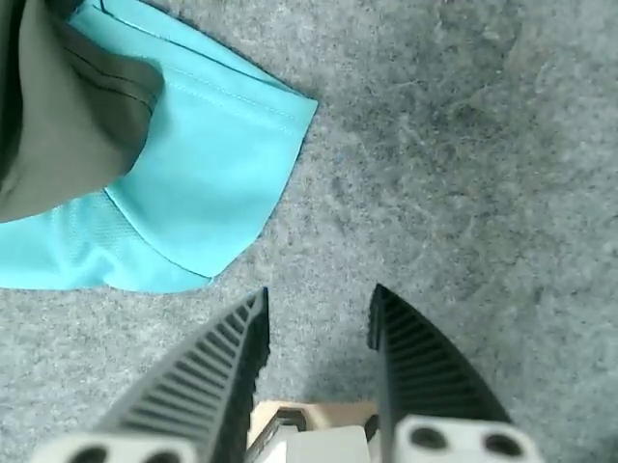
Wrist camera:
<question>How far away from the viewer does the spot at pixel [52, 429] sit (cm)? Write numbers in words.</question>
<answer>twenty-five centimetres</answer>
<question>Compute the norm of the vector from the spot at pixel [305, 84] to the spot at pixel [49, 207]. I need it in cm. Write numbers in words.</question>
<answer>twelve centimetres</answer>
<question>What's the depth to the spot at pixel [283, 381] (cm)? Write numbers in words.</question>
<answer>twenty-four centimetres</answer>
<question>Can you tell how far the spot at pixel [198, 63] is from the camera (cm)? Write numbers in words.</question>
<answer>twenty centimetres</answer>
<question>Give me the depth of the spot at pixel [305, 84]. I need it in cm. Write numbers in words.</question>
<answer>twenty centimetres</answer>
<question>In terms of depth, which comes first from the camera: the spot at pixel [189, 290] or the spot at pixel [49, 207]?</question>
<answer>the spot at pixel [49, 207]</answer>
